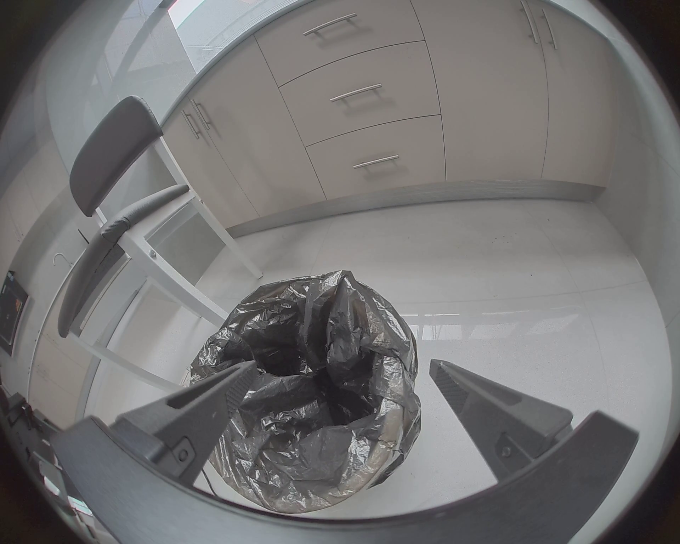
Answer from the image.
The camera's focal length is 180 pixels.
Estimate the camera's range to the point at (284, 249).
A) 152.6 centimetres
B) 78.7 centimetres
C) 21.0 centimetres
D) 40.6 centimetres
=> B) 78.7 centimetres
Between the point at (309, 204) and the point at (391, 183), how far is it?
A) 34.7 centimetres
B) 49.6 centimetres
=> A) 34.7 centimetres
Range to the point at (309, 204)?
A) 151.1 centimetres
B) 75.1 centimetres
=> B) 75.1 centimetres
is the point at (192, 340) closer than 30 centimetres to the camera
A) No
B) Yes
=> A) No
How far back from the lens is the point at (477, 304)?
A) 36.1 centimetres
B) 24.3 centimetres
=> A) 36.1 centimetres
